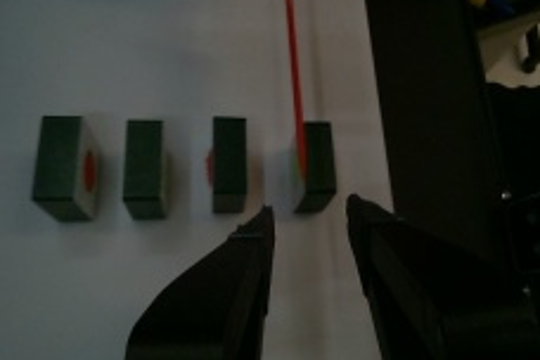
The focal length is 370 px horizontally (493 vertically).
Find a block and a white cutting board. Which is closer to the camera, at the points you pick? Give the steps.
Block: pixel (67, 176), depth ≈ 17.8 cm
White cutting board: pixel (107, 27), depth ≈ 23.9 cm
Comparison: 17.8 < 23.9
Answer: block
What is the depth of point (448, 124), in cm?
28.0
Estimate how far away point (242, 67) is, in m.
0.253
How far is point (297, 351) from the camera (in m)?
0.212
